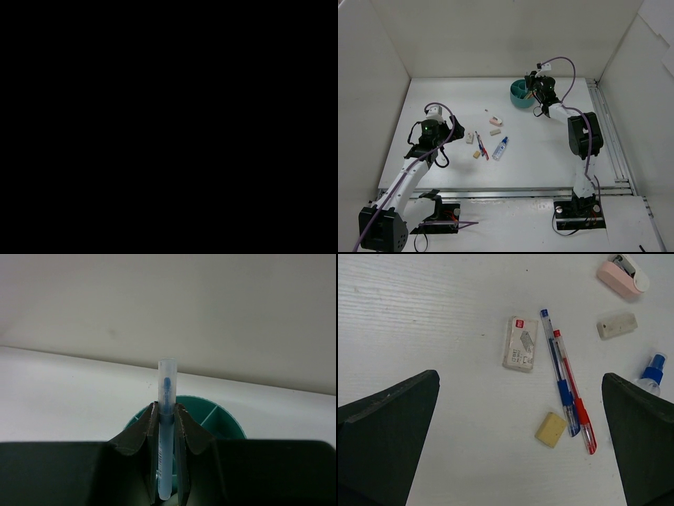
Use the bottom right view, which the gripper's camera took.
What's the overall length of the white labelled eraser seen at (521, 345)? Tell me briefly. Looks like 5.6 centimetres.
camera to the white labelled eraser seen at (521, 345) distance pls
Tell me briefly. Around 28.9 centimetres.
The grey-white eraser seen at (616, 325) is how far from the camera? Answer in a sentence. It's 34.0 centimetres away.
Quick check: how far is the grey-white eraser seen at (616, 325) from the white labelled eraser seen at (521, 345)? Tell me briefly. About 13.1 centimetres.
